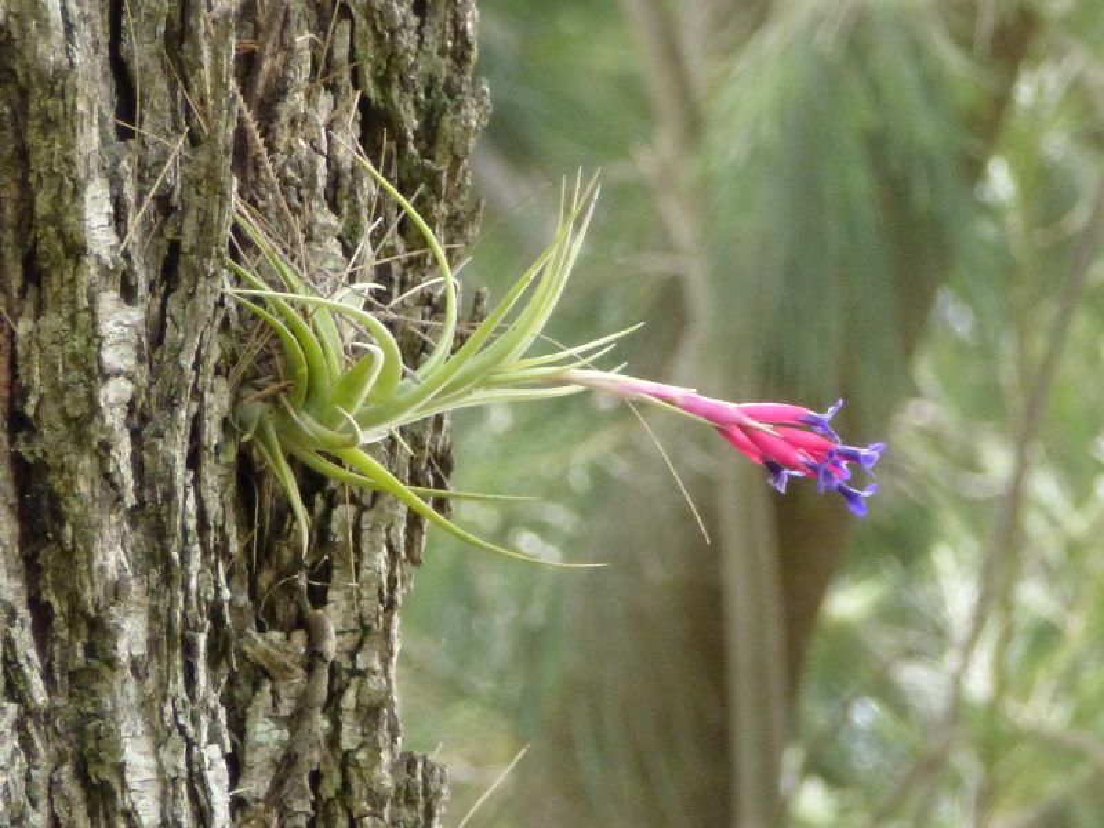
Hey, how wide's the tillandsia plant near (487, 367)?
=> around 9.1 cm
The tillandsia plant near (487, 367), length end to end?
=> around 17.0 cm
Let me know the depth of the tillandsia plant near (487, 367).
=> around 58.5 cm
